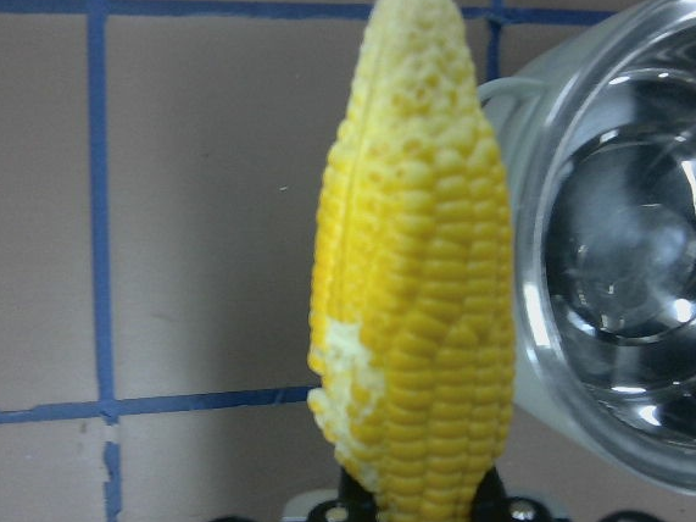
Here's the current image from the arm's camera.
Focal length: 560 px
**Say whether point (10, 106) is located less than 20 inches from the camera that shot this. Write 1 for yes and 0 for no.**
1

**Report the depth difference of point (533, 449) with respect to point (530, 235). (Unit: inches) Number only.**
5.8

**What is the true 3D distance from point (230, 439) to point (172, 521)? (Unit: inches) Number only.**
2.5

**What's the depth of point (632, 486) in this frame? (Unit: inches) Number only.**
15.6

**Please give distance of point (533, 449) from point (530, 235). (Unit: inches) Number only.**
8.3

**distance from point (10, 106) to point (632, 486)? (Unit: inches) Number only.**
18.8

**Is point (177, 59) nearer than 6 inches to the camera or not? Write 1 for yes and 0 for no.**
0

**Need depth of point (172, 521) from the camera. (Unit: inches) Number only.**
14.2

